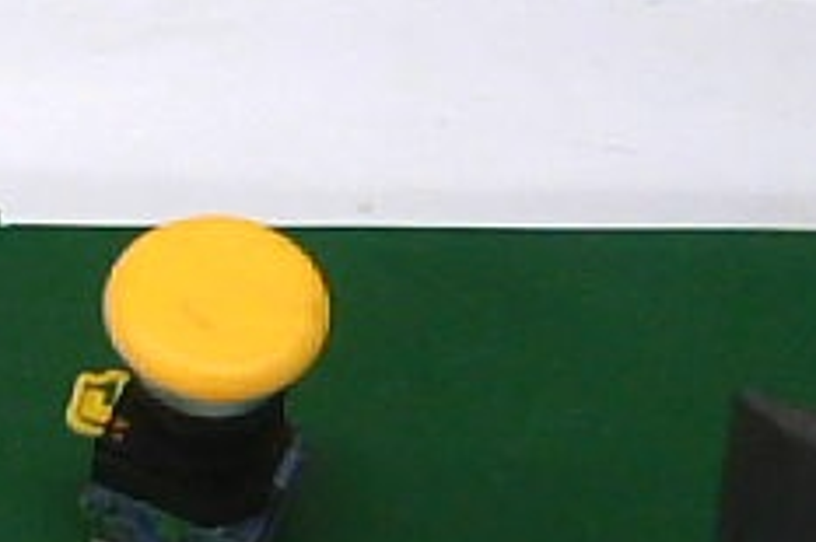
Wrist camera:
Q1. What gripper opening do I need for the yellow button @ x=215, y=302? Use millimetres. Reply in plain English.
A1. Measured across, the yellow button @ x=215, y=302 comes to 38 mm.

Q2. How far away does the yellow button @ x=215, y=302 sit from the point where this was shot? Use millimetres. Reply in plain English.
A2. The camera sees the yellow button @ x=215, y=302 at a depth of 293 mm.

